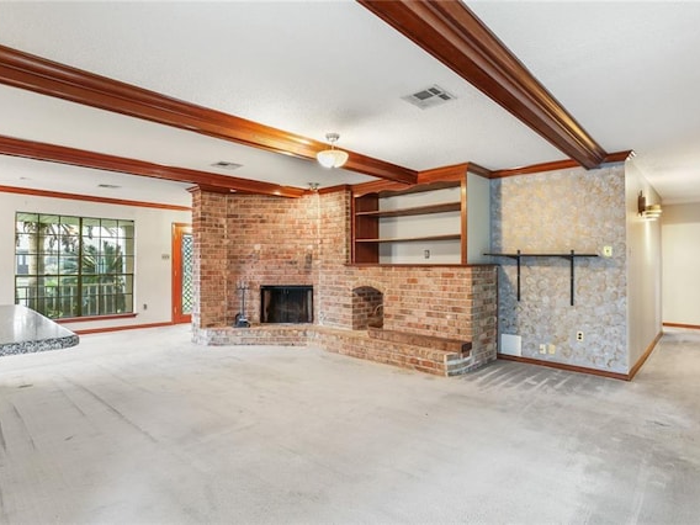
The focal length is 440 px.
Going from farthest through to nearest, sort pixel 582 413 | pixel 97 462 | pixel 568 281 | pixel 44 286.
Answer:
pixel 44 286 > pixel 568 281 > pixel 582 413 > pixel 97 462

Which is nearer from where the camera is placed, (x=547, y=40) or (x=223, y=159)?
(x=547, y=40)

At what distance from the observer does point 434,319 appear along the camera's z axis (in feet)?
17.2

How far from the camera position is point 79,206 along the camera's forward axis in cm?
731

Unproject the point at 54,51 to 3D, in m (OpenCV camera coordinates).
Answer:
(-1.63, -1.17, 2.45)

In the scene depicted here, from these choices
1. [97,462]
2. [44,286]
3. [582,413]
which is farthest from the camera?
[44,286]

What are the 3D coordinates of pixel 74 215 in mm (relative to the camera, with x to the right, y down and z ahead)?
(-4541, -783, 7277)

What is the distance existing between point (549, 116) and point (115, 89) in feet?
9.56

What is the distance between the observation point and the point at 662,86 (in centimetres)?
275

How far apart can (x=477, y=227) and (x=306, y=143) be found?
7.94ft

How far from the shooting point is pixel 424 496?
227 cm

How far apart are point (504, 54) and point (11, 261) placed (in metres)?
7.46

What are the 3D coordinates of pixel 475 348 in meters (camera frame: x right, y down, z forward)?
(1.42, 0.97, 4.93)

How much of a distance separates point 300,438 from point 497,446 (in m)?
1.32

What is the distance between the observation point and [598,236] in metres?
4.62

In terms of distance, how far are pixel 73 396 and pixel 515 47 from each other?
446cm

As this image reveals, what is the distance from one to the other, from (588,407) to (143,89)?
416 centimetres

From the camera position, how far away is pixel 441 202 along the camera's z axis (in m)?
5.76

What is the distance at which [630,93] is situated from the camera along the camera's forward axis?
2856 mm

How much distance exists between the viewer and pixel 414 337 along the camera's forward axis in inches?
203

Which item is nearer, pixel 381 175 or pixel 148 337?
pixel 381 175

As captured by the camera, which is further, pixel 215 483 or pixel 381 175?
pixel 381 175

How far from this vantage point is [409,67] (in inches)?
100
